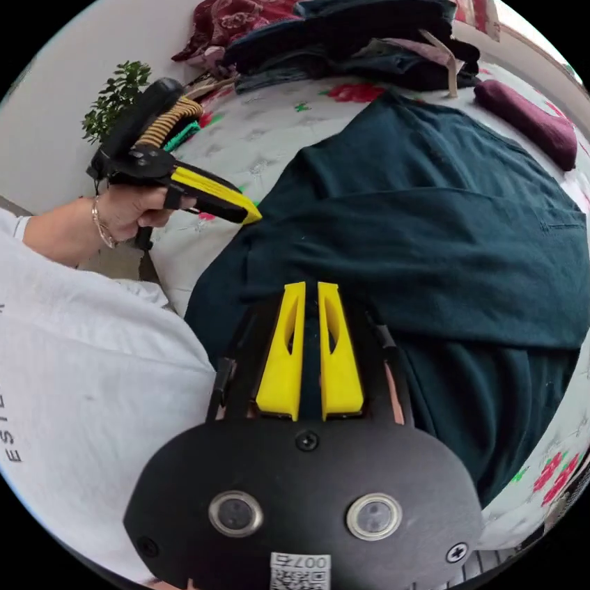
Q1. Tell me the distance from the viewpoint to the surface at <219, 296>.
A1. It's 24.8 centimetres away.

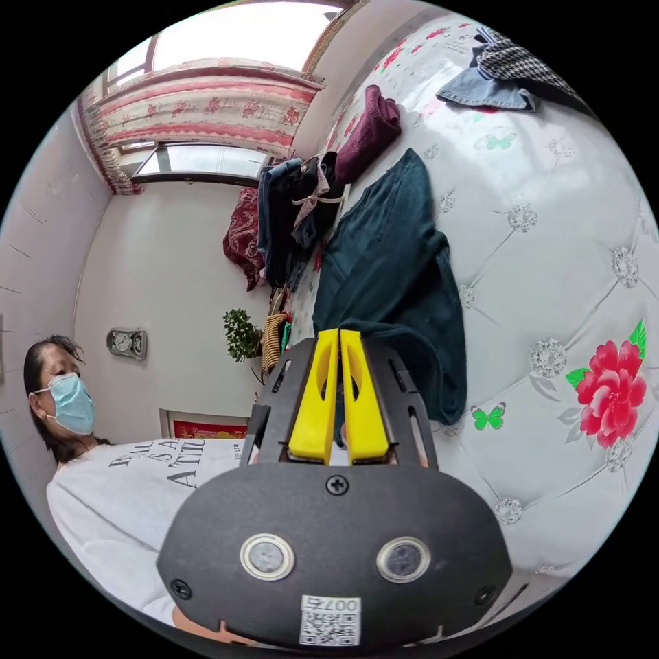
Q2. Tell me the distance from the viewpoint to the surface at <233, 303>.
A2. It's 182.6 centimetres away.

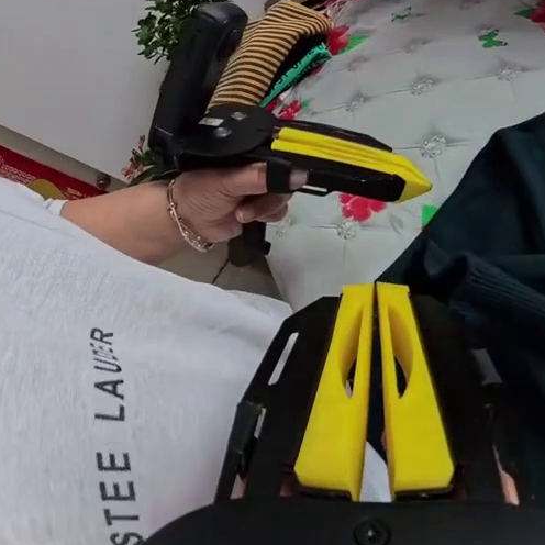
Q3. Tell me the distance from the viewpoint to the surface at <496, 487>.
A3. It's 4.1 centimetres away.

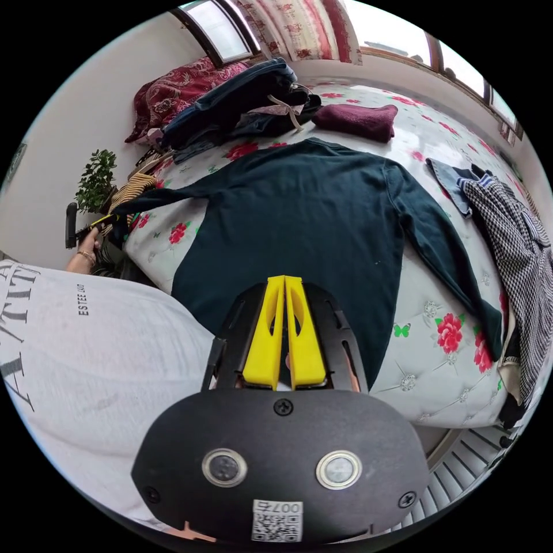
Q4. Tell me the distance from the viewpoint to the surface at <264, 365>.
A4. It's 6.3 centimetres away.

